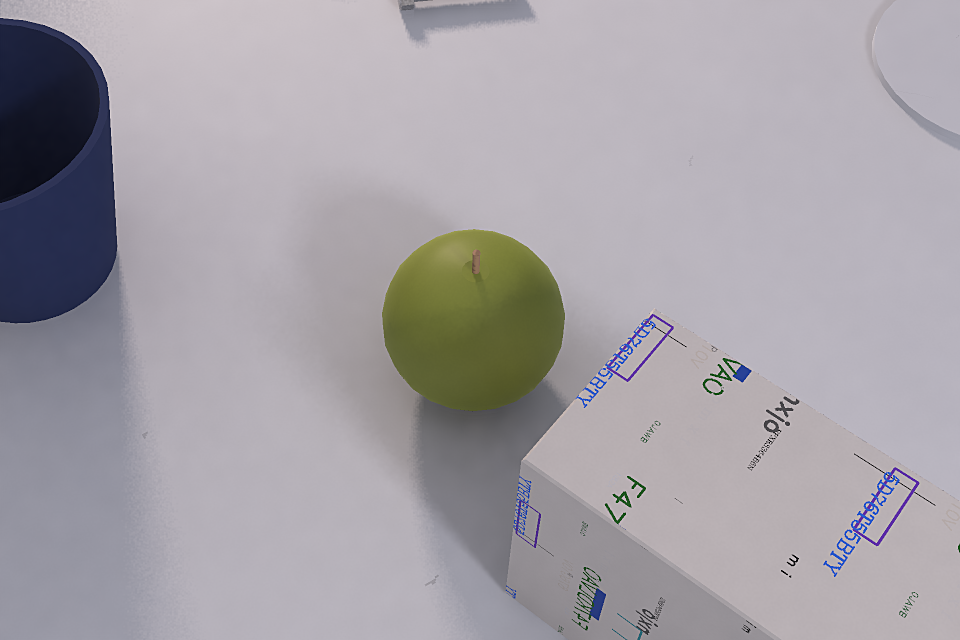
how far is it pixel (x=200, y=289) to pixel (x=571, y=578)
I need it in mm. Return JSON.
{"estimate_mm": 194}

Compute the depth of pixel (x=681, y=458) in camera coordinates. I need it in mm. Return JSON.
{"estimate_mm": 342}

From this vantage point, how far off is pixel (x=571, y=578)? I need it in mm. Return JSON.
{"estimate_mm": 374}

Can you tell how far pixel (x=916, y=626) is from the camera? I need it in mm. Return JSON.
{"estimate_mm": 318}

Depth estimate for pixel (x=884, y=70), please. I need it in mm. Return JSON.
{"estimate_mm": 553}

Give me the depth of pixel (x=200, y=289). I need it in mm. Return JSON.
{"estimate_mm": 484}

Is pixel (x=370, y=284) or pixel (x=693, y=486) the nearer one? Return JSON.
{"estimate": "pixel (x=693, y=486)"}

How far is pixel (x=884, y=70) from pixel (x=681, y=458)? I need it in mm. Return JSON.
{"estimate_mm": 284}

